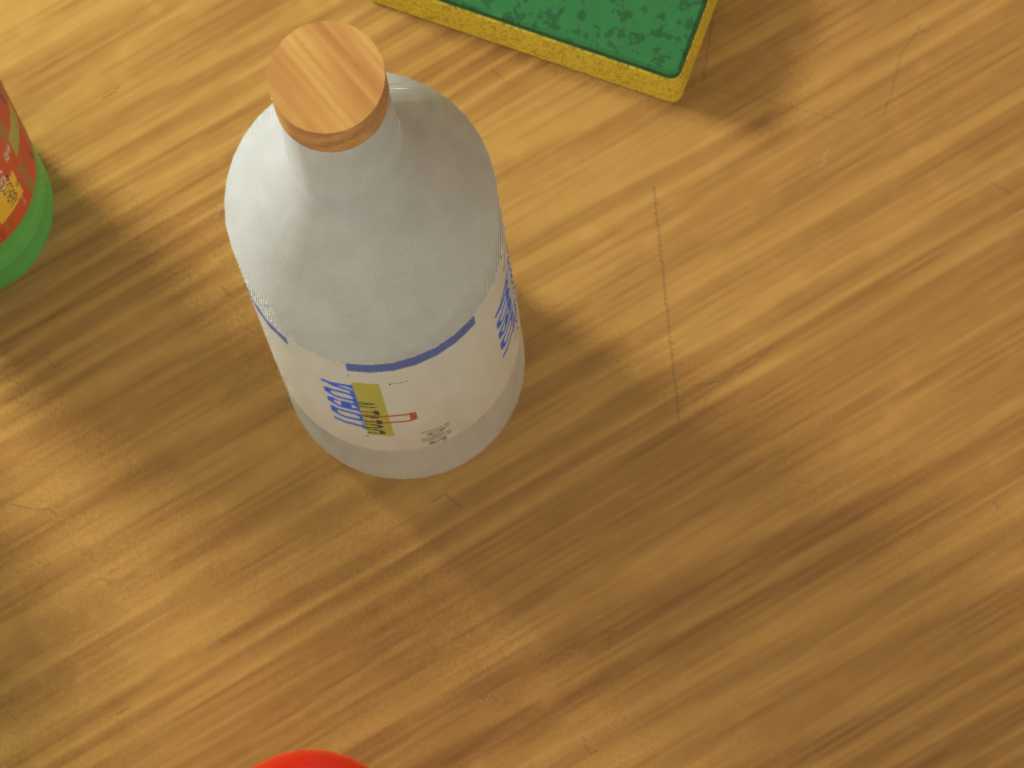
camera distance: the bottle near <376, 259> less than the spot at pixel <217, 622>?
yes
Could you estimate how far the spot at pixel <389, 347> is from the camera? Measure in metres. Answer in a sentence.
From where the picture was taken, the spot at pixel <389, 347> is about 1.3 m away.
From the camera, how far is the spot at pixel <633, 20>? Measure in metres. Answer in a sentence.
From the viewpoint of this photo, the spot at pixel <633, 20> is 1.5 m away.
What's the range from the camera to the spot at pixel <98, 404>? Measure in metres. Answer in a sentence.
The range from the camera to the spot at pixel <98, 404> is 1.5 m.
I'd like the distance from the camera to the spot at pixel <362, 441>. Measure in metres. Answer in a sentence.
The range from the camera to the spot at pixel <362, 441> is 1.4 m.
Find the real distance, not the image one, between the spot at pixel <98, 404> and the spot at pixel <389, 347>. Measure in metres. Answer in a sentence.
The Euclidean distance from the spot at pixel <98, 404> to the spot at pixel <389, 347> measures 0.2 m.
If I'm looking through this camera, how far away is the spot at pixel <272, 333>? Measure in metres. Answer in a sentence.
The spot at pixel <272, 333> appears at a camera distance of 1.3 m.
